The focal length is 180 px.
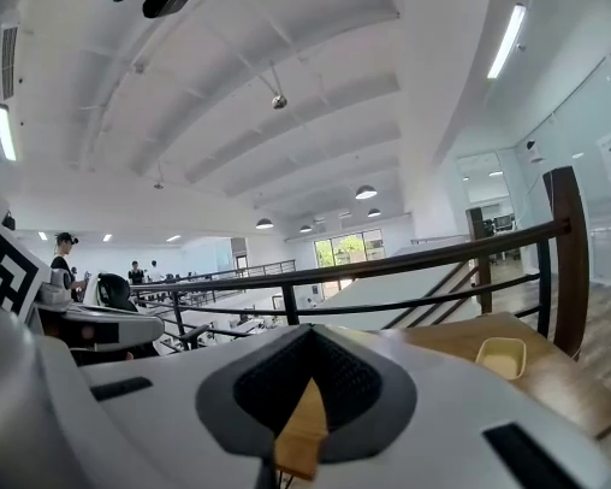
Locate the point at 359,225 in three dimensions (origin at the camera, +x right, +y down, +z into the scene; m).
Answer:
(1.819, -0.632, 6.003)

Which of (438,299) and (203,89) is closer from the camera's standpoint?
(438,299)

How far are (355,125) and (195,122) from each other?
3322 millimetres

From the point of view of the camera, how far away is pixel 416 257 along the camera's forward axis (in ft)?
2.423

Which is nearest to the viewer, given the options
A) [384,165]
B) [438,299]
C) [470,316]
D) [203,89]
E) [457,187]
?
[438,299]

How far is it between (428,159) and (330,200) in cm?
406.0

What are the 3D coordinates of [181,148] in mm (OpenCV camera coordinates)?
(-2838, -2135, 3382)

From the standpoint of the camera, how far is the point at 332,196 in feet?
20.652

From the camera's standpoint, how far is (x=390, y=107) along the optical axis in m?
3.074

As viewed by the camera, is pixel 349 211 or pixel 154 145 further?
pixel 349 211

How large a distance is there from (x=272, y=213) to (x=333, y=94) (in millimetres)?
4737

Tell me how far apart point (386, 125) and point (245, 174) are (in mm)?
4010

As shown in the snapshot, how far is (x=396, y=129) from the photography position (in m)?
3.742

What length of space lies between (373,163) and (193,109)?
492.1cm

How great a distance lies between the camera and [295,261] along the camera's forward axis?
6819mm

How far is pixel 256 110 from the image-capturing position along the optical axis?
2925mm

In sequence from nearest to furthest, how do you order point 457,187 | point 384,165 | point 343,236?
1. point 457,187
2. point 384,165
3. point 343,236

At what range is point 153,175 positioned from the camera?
12.361ft

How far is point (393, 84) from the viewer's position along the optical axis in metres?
2.476

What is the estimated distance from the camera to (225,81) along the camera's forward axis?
2124 mm

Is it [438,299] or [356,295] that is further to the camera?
[356,295]

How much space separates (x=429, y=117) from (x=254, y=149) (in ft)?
12.178

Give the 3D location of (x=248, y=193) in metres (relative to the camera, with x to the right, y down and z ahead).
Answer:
(-1.946, -1.727, 5.911)
